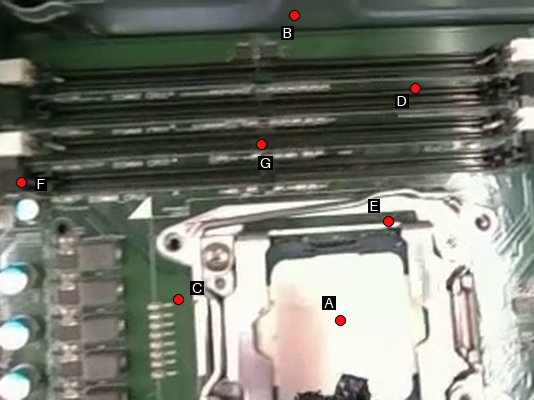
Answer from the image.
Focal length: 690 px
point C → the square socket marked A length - 0.05 m
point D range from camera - 0.21 m
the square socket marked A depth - 0.20 m
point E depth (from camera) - 0.21 m
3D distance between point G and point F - 0.07 m
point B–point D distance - 0.04 m
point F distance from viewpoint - 0.19 m
